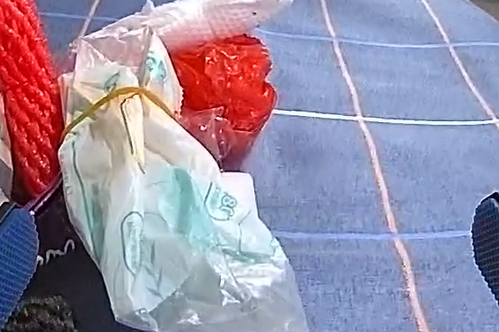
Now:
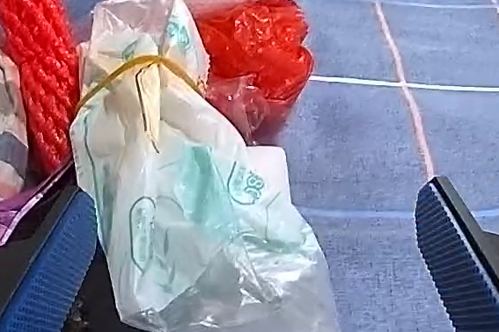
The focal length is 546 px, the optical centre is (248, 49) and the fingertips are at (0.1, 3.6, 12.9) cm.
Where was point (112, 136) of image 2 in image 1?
[99, 159]
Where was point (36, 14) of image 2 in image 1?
[21, 45]
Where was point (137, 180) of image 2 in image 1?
[126, 197]
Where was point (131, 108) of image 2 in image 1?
[117, 134]
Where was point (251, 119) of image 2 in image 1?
[220, 148]
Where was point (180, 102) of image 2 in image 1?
[161, 129]
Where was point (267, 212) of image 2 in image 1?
[241, 227]
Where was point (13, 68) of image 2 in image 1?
out of view
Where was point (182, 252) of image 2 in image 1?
[168, 260]
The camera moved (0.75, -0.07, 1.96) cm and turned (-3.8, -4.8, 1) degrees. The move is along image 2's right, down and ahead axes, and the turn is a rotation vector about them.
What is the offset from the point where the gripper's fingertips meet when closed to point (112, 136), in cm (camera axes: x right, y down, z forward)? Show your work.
In image 1: (99, 159)
Lens distortion: small
Corrected for the turn = (99, 159) rotated by (3.8, 4.8, -1) degrees = (150, 122)
Disparity in x = 150 − 112 = 38 px
Pixels from centre = 150 − 248 = -98 px
Depth = (focal length × move right − pixels from centre × move ahead) / disparity = (546 × 0.75 − (-98) × 1.96) / 38 = (409.5 − (-192.08)) / 38 = 601.58 / 38 = 15.8 cm
Right of the camera ≈ -4.1 cm
Down from the camera ≈ 2.6 cm
From the fingertips = (right, down, depth) − fingertips = (-4.1, 2.6, 15.8) − (0.1, 3.6, 12.9) = (-4.2, -1.0, 2.9) cm
If I closed now, would that point be between the fingertips? no
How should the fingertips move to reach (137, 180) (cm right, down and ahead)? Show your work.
In image 1: (126, 197)
Lens distortion: small
Corrected for the turn = (126, 197) rotated by (3.8, 4.8, -1) degrees = (177, 159)
Disparity in x = 177 − 137 = 40 px
Pixels from centre = 177 − 248 = -71 px
Depth = (focal length × move right − pixels from centre × move ahead) / disparity = (546 × 0.75 − (-71) × 1.96) / 40 = (409.5 − (-139.16)) / 40 = 548.66 / 40 = 13.7 cm
Right of the camera ≈ -2.9 cm
Down from the camera ≈ 3.4 cm
From the fingertips = (right, down, depth) − fingertips = (-2.9, 3.4, 13.7) − (0.1, 3.6, 12.9) = (-3.0, -0.2, 0.8) cm
If I closed now, would that point be between the fingertips? maybe
